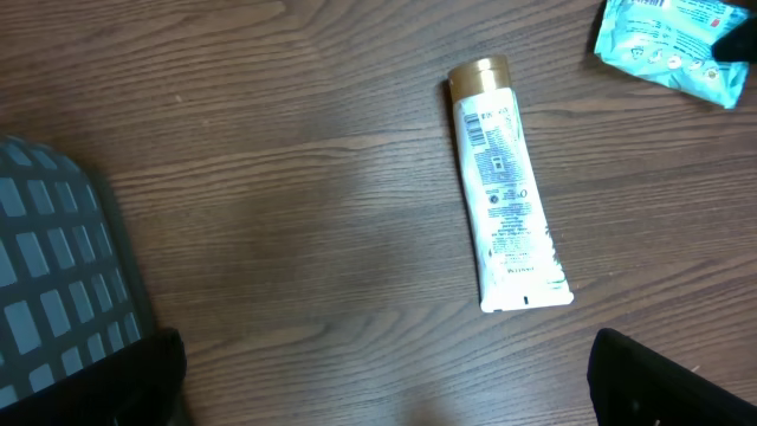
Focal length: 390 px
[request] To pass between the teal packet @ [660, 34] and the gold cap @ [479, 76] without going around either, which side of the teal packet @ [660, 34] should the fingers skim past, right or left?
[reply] left
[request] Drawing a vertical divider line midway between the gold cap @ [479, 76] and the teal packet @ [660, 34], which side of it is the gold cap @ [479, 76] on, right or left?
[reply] left
